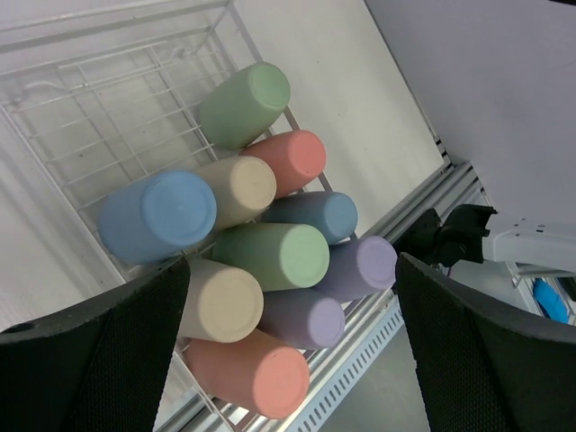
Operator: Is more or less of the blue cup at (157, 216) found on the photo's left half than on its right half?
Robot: more
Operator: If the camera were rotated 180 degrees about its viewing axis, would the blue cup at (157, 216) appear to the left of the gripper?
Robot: no
